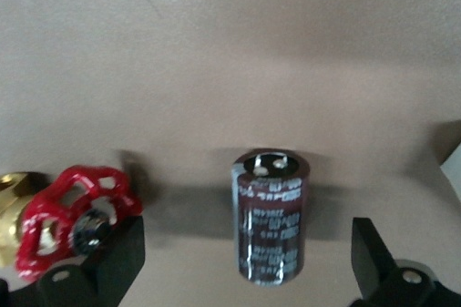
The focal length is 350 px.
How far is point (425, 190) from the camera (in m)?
0.148
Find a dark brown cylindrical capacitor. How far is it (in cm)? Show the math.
Location: (270, 177)
Endpoints: (270, 149), (270, 285)
Apparent size = 285 - 149 = 136 px
True size: about 5.2 cm
Depth = focal length * true size / apparent size = 350 * 5.2 / 136 = 13.4 cm
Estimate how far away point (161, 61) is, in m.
0.142
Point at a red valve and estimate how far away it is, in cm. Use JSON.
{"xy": [45, 208], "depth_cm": 12.0}
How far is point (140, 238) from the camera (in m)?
0.148
